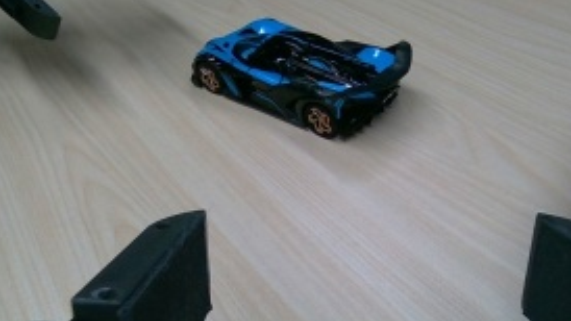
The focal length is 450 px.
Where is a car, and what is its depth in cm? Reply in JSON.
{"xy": [317, 82], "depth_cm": 25.4}
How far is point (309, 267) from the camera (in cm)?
19.8
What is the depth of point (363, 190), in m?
0.229
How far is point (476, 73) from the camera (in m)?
0.301
